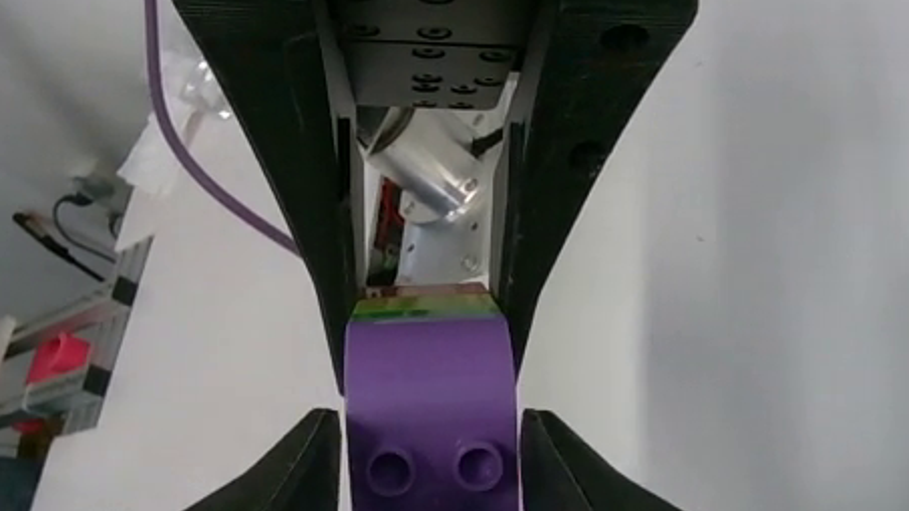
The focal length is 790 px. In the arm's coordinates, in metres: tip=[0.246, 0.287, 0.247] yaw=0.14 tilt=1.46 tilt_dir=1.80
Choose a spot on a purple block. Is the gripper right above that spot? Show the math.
Purple block: pixel (427, 467)
Spot straight below the gripper: (428, 430)
Error right in the picture ≈ -0.001 m
Error up in the picture ≈ -0.006 m
Picture right, in the arm's axes = (cos(yaw), sin(yaw)) = (cos(0.14), sin(0.14)) = (0.990, 0.140)
Picture up, in the arm's axes = (-sin(yaw), cos(yaw)) = (-0.140, 0.990)
Move = error right × picture right + error up × picture up = -0.001 × (0.990, 0.140) + (-0.006) × (-0.140, 0.990) = (0.000, -0.006) m
New position = tip + move = (0.246, 0.287) + (0.000, -0.006) = (0.246, 0.281) m
Length of the move = √(0.000² + (-0.006)²) = 0.006 m
Lined up (within 0.02 m)? 0.006 < 0.02, so yes
